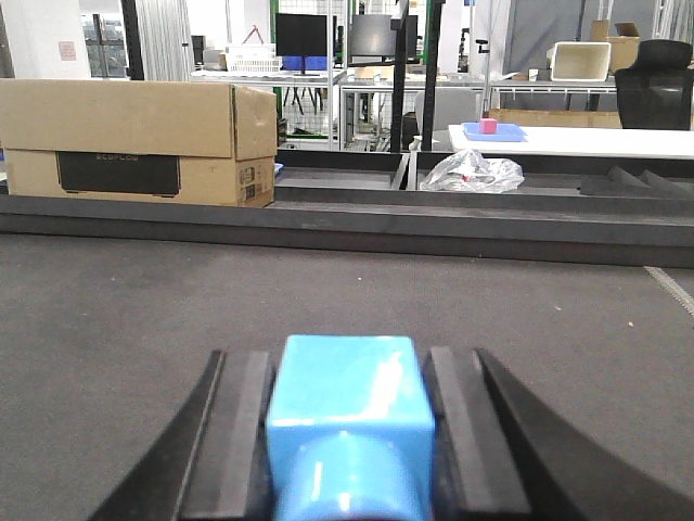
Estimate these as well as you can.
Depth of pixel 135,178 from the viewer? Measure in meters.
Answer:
1.057 m.
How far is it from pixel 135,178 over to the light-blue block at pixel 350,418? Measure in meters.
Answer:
1.064 m.
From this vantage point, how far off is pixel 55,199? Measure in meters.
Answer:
1.056 m.
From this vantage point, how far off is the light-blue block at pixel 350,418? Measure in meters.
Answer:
0.091 m.
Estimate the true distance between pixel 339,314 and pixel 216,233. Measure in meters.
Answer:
0.383 m.
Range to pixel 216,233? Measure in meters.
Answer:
1.056 m.
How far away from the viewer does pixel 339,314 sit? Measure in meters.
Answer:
0.792 m.
